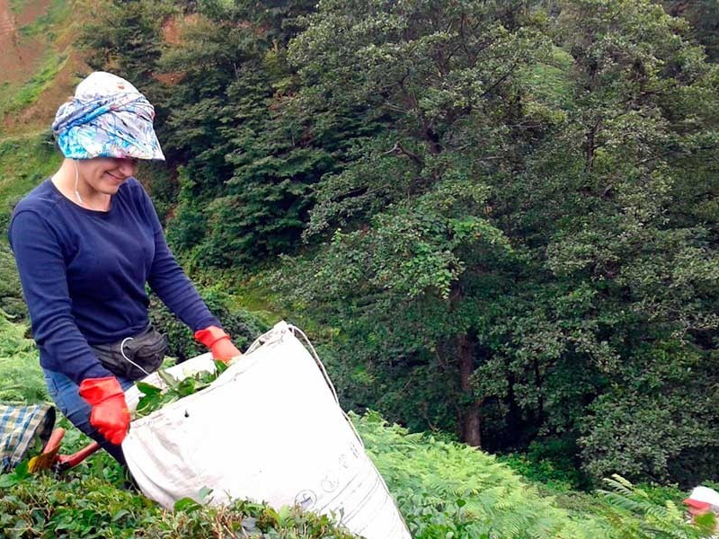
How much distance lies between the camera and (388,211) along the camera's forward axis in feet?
39.1

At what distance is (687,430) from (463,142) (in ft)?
19.9

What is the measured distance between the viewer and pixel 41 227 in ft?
7.01

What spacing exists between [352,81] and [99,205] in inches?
417

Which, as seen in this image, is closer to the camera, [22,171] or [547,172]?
[547,172]

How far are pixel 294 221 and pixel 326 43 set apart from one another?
930 centimetres

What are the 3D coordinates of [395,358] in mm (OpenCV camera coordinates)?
(732, 1838, 13600)

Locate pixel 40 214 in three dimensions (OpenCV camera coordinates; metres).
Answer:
(-1.03, -0.18, 2.15)

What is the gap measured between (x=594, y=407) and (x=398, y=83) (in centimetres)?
670

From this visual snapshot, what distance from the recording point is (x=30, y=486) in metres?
2.22

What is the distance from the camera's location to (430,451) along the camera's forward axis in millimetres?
5051

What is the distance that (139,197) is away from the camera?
259 centimetres

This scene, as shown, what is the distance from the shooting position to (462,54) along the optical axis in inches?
475

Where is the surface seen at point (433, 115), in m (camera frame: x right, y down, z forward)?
(1.29, -2.68, 11.50)

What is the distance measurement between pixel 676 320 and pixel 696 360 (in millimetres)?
814

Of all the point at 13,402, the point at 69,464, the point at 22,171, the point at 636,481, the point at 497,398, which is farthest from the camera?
the point at 22,171

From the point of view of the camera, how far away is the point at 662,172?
12.4m

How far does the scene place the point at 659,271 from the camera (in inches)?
421

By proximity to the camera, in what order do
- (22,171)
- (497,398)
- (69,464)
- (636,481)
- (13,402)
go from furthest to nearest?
(22,171) > (497,398) > (636,481) > (13,402) > (69,464)

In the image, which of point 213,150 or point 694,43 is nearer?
point 694,43

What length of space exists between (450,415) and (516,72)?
687 cm

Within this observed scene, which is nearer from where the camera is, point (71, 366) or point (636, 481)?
point (71, 366)

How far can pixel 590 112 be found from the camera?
11782mm
